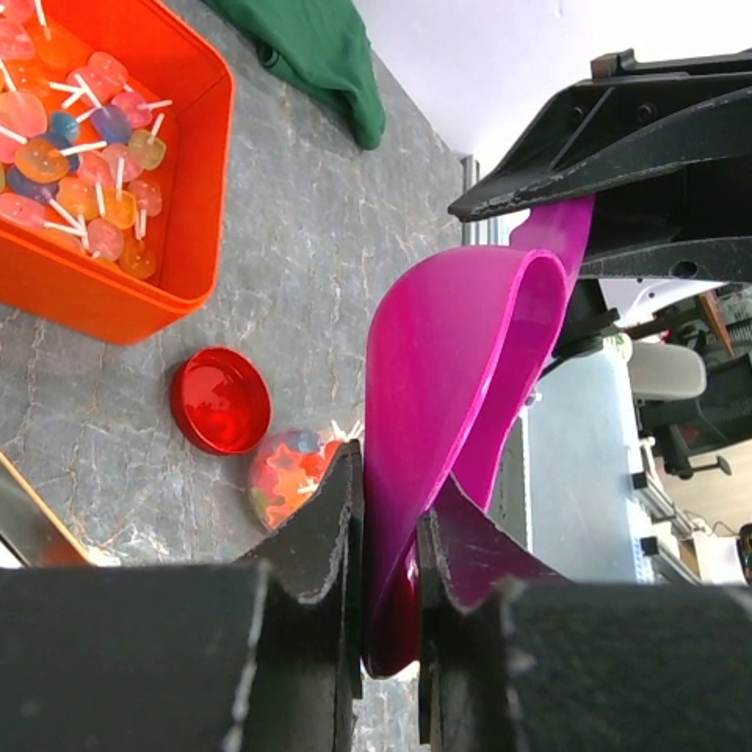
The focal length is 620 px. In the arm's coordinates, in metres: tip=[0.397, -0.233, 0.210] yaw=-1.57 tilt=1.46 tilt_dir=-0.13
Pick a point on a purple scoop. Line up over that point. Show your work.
Purple scoop: at (462, 336)
Spot straight below the gripper: (38, 569)
Gap right in the image: about -0.017 m (measured parallel to the ground, though from here the point appears right of the landing spot)
Gap up in the image: about 0.012 m
Image right, in the arm's axes = (cos(yaw), sin(yaw)) = (cos(-1.57), sin(-1.57)) = (0.001, -1.000)
Image up, in the arm's axes = (-sin(yaw), cos(yaw)) = (1.000, 0.001)
Move = gap right * image right + gap up * image up = -0.017 * (0.001, -1.000) + 0.012 * (1.000, 0.001) = (0.012, 0.017) m
Target = tip + move = (0.397, -0.233) + (0.012, 0.017) = (0.409, -0.216) m
Distance to move = sqrt(0.012^2 + 0.017^2) = 0.021 m
Lined up before the move (within 0.02 m)? 0.021 >= 0.02, so no
